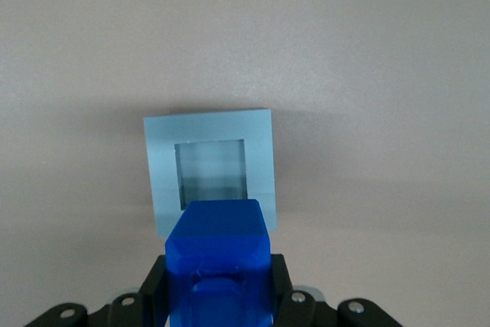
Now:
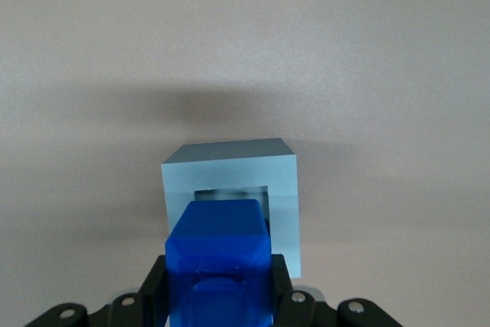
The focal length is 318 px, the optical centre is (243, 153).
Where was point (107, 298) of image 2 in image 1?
[93, 265]
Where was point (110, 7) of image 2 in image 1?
out of view
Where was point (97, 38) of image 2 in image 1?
[88, 9]
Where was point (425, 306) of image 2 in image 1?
[404, 275]
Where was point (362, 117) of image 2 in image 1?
[340, 88]
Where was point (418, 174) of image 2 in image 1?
[394, 144]
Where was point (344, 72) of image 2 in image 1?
[322, 44]
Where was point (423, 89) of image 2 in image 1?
[398, 61]
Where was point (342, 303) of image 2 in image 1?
on the gripper
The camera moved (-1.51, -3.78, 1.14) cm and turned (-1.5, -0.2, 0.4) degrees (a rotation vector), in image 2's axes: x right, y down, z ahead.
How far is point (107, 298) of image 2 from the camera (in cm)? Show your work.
Match in image 1: (93, 265)
Lens distortion: small
Without the rotation = (93, 265) rotated by (1.5, 0.2, -0.4) degrees = (96, 257)
Parallax in y = 257 − 298 = -41 px
Pixels from centre = 257 − 153 = 104 px
Depth = (focal length × move down − pixels from centre × move ahead) / parallax = (318 × (-3.78) − 104 × 1.14) / (-41) = (-1202.04 − 118.56) / (-41) = -1320.6 / (-41) = 32.2 cm
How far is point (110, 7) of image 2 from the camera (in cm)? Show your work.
Match in image 1: out of view, so can't triangulate
Estimated depth ≈ 26.7 cm
